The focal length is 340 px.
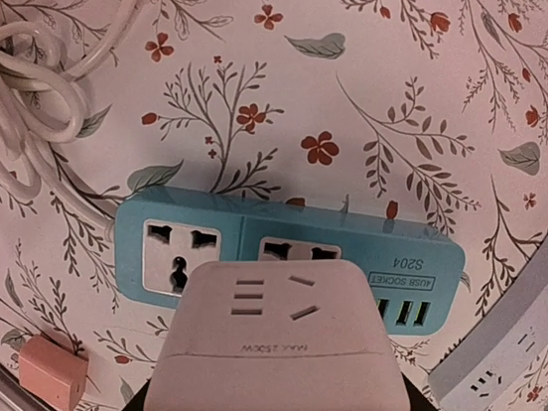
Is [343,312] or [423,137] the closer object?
[343,312]

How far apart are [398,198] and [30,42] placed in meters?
0.223

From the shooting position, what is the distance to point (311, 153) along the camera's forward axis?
0.520ft

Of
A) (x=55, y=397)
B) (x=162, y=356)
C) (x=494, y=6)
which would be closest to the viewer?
(x=162, y=356)

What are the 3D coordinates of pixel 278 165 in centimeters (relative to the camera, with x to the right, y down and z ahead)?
(0.2, -1.9, 16.0)

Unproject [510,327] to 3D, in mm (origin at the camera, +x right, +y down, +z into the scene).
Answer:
(136, 70, 153)

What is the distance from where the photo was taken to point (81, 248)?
0.557 feet

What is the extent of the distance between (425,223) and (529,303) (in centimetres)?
8.3

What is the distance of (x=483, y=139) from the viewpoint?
6.13 inches

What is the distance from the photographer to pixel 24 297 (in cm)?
17.8

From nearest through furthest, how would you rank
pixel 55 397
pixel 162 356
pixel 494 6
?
pixel 162 356
pixel 494 6
pixel 55 397

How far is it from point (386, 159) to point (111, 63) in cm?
14.7

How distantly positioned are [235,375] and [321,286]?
3.6 centimetres

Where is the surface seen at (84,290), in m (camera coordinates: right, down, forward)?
(-0.112, 0.050, 0.176)

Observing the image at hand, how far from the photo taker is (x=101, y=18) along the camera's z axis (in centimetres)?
14.3

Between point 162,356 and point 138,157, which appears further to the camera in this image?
point 138,157

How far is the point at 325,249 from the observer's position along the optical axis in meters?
0.137

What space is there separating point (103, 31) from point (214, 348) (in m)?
0.162

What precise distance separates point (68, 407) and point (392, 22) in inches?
11.65

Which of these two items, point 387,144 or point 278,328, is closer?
point 278,328

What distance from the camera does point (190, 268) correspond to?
0.139 meters

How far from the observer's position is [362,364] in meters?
0.063

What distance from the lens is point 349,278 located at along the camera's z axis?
3.67 inches
